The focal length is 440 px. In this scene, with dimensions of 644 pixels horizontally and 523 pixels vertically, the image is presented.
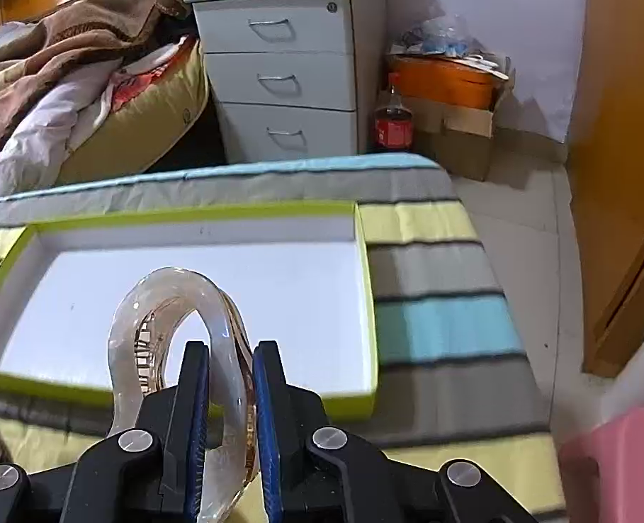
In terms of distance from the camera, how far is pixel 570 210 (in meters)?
1.130

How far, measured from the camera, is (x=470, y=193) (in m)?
1.199

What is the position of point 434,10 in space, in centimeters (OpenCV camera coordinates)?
(37.9, -74.1, 113.9)

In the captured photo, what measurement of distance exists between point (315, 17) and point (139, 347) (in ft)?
2.973

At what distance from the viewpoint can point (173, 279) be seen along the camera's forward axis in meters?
0.125

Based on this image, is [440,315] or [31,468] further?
[440,315]

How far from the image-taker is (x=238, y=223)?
1.058 ft

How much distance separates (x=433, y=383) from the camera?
247mm

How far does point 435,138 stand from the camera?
1162 mm

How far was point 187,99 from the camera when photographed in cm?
99.5

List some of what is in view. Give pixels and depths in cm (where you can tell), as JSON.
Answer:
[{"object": "pink stool", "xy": [633, 480]}, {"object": "tray", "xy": [286, 295], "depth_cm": 29.6}]

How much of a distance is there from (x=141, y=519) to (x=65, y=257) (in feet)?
1.083

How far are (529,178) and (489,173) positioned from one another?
0.447 feet

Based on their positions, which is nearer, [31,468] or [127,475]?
[127,475]

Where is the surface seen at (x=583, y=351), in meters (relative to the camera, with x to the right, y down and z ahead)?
(0.579, 0.192, 0.812)

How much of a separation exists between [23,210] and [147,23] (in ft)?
2.749

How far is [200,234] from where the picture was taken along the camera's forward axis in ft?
1.075
